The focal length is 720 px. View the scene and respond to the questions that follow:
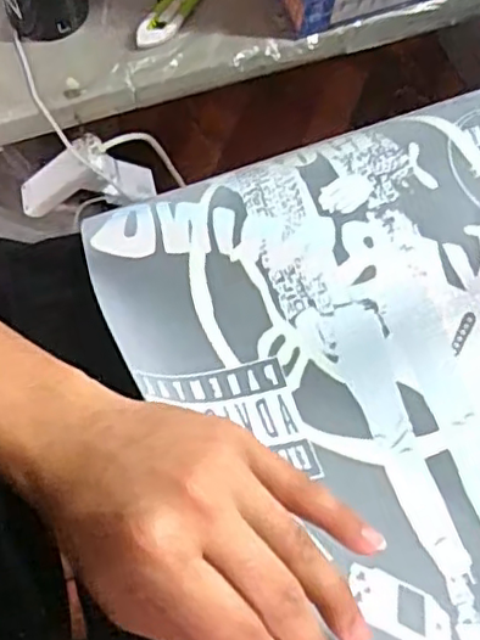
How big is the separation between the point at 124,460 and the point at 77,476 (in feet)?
0.068

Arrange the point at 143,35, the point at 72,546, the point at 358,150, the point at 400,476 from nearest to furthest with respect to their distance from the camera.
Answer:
the point at 72,546
the point at 400,476
the point at 358,150
the point at 143,35

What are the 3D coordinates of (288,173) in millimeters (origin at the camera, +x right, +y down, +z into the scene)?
(32, -98, 475)

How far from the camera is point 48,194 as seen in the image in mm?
749

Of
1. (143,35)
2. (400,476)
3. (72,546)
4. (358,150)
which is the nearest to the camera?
(72,546)

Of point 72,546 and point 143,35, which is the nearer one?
point 72,546

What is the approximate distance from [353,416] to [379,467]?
29mm

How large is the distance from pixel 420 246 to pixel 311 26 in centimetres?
29.5

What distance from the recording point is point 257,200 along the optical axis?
1.518 feet

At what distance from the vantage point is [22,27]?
65.0 centimetres

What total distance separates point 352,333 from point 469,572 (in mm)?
132

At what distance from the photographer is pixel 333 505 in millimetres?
329

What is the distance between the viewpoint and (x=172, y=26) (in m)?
0.650

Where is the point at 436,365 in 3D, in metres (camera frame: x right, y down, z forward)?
(0.114, 0.023, 0.446)

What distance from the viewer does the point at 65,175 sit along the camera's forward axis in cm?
72.9

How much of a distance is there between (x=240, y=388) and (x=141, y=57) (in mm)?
370

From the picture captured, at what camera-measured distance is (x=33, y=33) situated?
2.147 feet

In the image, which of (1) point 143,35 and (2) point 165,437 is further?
(1) point 143,35

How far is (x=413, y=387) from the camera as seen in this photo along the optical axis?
440mm

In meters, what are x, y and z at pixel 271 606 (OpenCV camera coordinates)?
(0.010, 0.099, 0.285)

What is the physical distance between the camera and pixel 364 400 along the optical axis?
43.8 cm

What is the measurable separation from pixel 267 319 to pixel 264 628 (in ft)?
0.639
